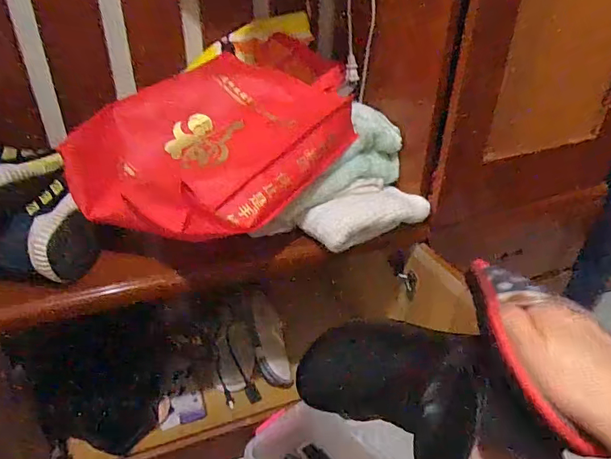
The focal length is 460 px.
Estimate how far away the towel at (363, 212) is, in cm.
76.3
